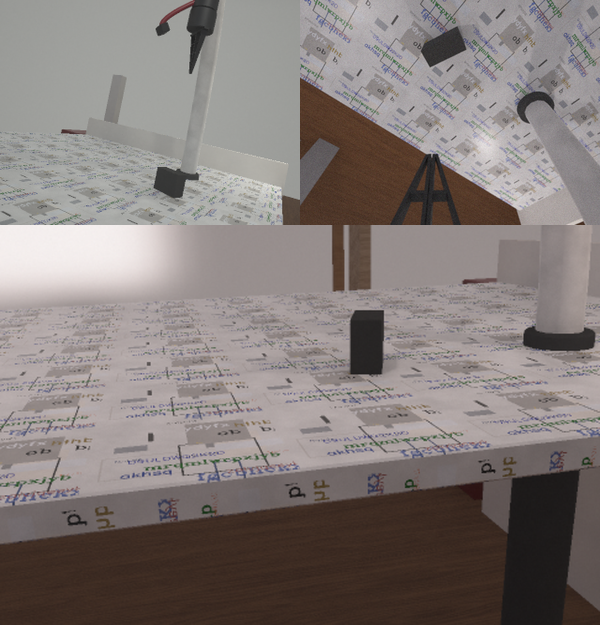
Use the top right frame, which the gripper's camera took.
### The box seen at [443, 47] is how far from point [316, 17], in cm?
Close to 27.1 cm.

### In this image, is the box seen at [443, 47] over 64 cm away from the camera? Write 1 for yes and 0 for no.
0

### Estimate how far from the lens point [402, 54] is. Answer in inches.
About 16.8 in.

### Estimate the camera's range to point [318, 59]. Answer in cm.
43.1 cm, roughly.

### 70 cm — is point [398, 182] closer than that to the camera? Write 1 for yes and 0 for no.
0

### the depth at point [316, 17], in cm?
Around 38.5 cm.

